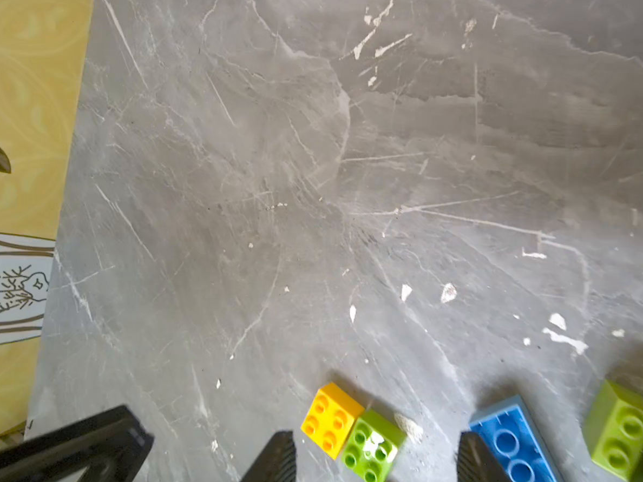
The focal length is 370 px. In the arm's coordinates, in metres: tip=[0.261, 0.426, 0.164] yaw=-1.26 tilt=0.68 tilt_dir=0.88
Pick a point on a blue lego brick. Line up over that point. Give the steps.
Blue lego brick: at (503, 423)
Where the gripper would land: (466, 350)
Offset right in the image ~ 0.023 m
Offset up in the image ~ -0.034 m
Image right, in the arm's axes = (cos(yaw), sin(yaw)) = (cos(-1.26), sin(-1.26)) = (0.306, -0.952)
Image up, in the arm's axes = (-sin(yaw), cos(yaw)) = (0.952, 0.306)
Move = offset right * image right + offset up * image up = 0.023 * (0.306, -0.952) + (-0.034) * (0.952, 0.306) = (-0.025, -0.032) m
Goal = tip + move = (0.261, 0.426) + (-0.025, -0.032) = (0.236, 0.394) m
Length of the move = sqrt((-0.025)**2 + (-0.032)**2) = 0.041 m
Lined up to begin with (within 0.02 m)? 0.041 >= 0.02, so no
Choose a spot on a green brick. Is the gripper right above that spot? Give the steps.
Green brick: at (376, 438)
Where the gripper would land: (466, 350)
Offset right in the image ~ -0.054 m
Offset up in the image ~ -0.052 m
Image right, in the arm's axes = (cos(yaw), sin(yaw)) = (cos(-1.26), sin(-1.26)) = (0.306, -0.952)
Image up, in the arm's axes = (-sin(yaw), cos(yaw)) = (0.952, 0.306)
Move = offset right * image right + offset up * image up = -0.054 * (0.306, -0.952) + (-0.052) * (0.952, 0.306) = (-0.066, 0.035) m
Goal = tip + move = (0.261, 0.426) + (-0.066, 0.035) = (0.195, 0.461) m
Length of the move = sqrt((-0.066)**2 + 0.035**2) = 0.075 m
Lined up (within 0.02 m)? 0.075 >= 0.02, so no
